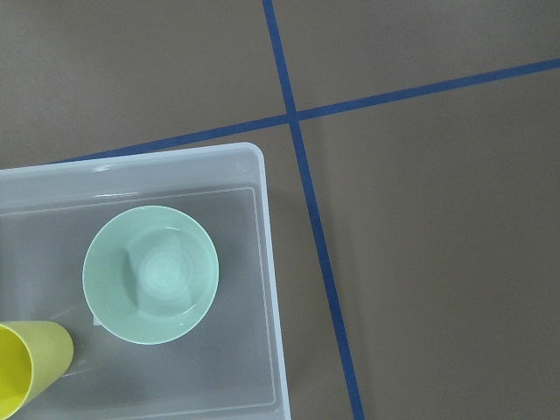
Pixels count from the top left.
Prompt: Please tell me the depth of the spot at (290, 117) as seen from the camera.
[A] 27 cm
[B] 62 cm
[C] 41 cm
Response: C

Prompt: Depth reading at the spot at (444, 14)?
[A] 21 cm
[B] 87 cm
[C] 42 cm
[D] 10 cm
Response: C

Prompt: what is distance between the spot at (290, 117) and the spot at (551, 367)
[A] 20 cm
[B] 59 cm
[C] 12 cm
[D] 35 cm
Response: D

Prompt: how far is the spot at (310, 294) from the spot at (518, 292) in real life
[A] 14 cm
[B] 20 cm
Response: B

Prompt: What distance is the spot at (310, 294) from the camera at?
[A] 86 cm
[B] 39 cm
[C] 58 cm
Response: B

Prompt: How far is the spot at (444, 121) from where the picture was taken?
[A] 183 cm
[B] 86 cm
[C] 19 cm
[D] 41 cm
Response: D

Prompt: how far away is the spot at (551, 367) from the camera in this shot
[A] 81 cm
[B] 18 cm
[C] 38 cm
[D] 174 cm
Response: C

Prompt: How far away from the viewer does the spot at (518, 292) sit?
[A] 39 cm
[B] 63 cm
Response: A

